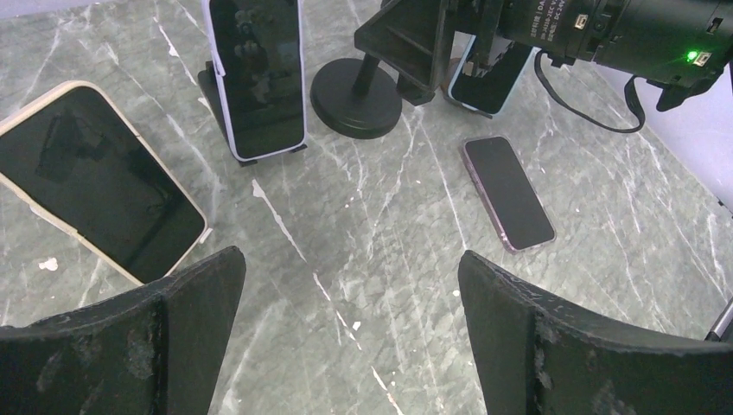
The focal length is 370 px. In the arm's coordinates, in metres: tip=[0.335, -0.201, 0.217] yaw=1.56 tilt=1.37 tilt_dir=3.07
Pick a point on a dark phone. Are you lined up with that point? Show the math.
Dark phone: pixel (509, 192)
Where the gripper would land if it went straight down: (296, 332)
Error right in the image ≈ 0.238 m
Error up in the image ≈ 0.173 m
Image right, in the arm's axes = (cos(yaw), sin(yaw)) = (cos(1.56), sin(1.56)) = (0.011, 1.000)
Image up, in the arm's axes = (-sin(yaw), cos(yaw)) = (-1.000, 0.011)
Move = error right × image right + error up × image up = 0.238 × (0.011, 1.000) + 0.173 × (-1.000, 0.011) = (-0.170, 0.240) m
New position = tip + move = (0.335, -0.201) + (-0.170, 0.240) = (0.165, 0.039) m
Length of the move = √((-0.170)² + 0.240²) = 0.294 m
Lined up (within 0.02 m)? 0.294 ≥ 0.02, so no
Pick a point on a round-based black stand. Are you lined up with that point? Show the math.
Round-based black stand: pixel (346, 104)
Where the gripper would land if it went straight down: (296, 332)
Error right in the image ≈ 0.032 m
Error up in the image ≈ 0.252 m
Image right, in the arm's axes = (cos(yaw), sin(yaw)) = (cos(1.56), sin(1.56)) = (0.011, 1.000)
Image up, in the arm's axes = (-sin(yaw), cos(yaw)) = (-1.000, 0.011)
Move = error right × image right + error up × image up = 0.032 × (0.011, 1.000) + 0.252 × (-1.000, 0.011) = (-0.252, 0.035) m
New position = tip + move = (0.335, -0.201) + (-0.252, 0.035) = (0.083, -0.166) m
Length of the move = √((-0.252)² + 0.035²) = 0.254 m
Lined up (within 0.02 m)? 0.254 ≥ 0.02, so no
